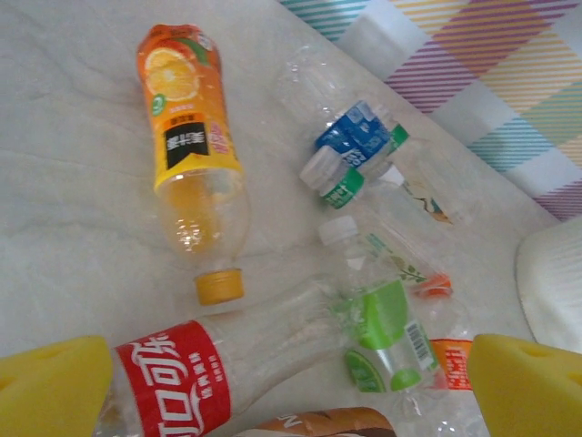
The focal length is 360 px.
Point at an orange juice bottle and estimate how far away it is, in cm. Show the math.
Pixel: (198, 186)
Edge pixels: (155, 170), (236, 154)
Span in the image = sqrt((236 - 155)**2 + (170 - 154)**2) = 83 px
Actual span ~ 5.4 cm
Distance from the camera = focal length * actual span / span in the image = 360 * 5.4 / 83 = 23.4 cm
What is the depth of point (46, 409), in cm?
7.0
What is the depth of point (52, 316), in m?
0.21
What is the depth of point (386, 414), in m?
0.30
